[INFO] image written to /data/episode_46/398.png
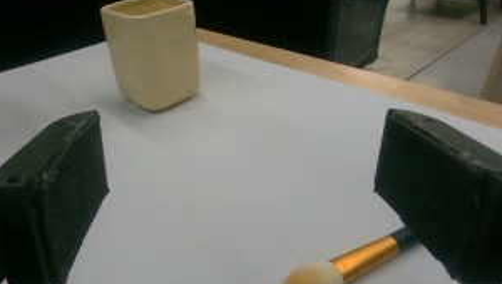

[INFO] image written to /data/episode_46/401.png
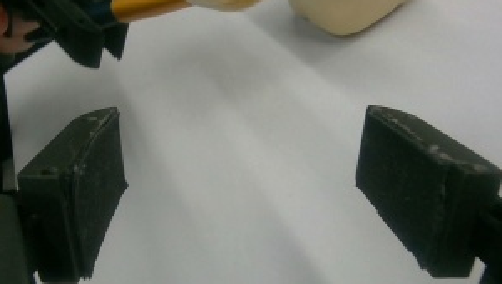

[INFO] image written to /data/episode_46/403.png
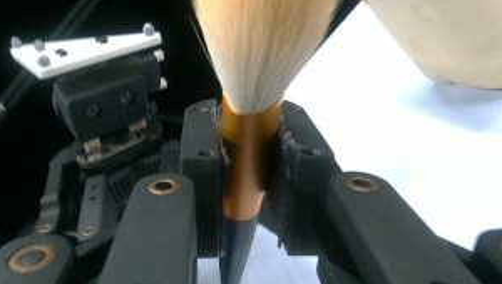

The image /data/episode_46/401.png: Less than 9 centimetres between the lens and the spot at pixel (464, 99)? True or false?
false
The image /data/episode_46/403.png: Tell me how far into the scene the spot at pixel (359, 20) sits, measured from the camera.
About 48 centimetres.
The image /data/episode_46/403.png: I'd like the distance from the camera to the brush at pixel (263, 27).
The brush at pixel (263, 27) sits about 7 centimetres away.
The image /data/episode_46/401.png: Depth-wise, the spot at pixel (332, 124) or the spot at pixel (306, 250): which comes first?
Should be the spot at pixel (306, 250).
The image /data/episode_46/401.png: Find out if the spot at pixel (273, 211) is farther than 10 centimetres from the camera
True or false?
true
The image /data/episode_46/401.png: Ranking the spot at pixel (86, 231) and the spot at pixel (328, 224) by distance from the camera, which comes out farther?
Probably the spot at pixel (328, 224).
